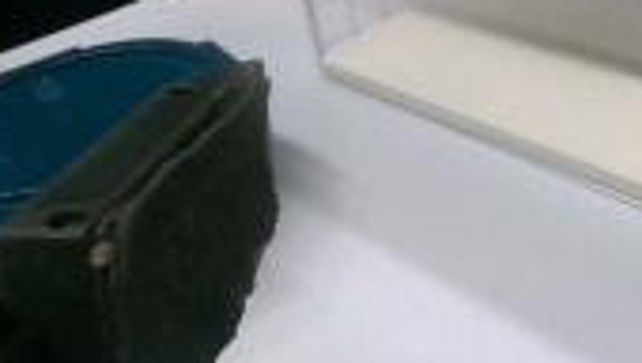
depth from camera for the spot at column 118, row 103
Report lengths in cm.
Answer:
Roughly 40.6 cm.
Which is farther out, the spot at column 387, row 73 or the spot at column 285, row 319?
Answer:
The spot at column 387, row 73.
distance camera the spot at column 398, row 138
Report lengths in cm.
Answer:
Roughly 44.0 cm.
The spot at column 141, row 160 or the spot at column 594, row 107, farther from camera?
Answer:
The spot at column 594, row 107.
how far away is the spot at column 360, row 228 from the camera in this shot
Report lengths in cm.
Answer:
Roughly 38.9 cm.
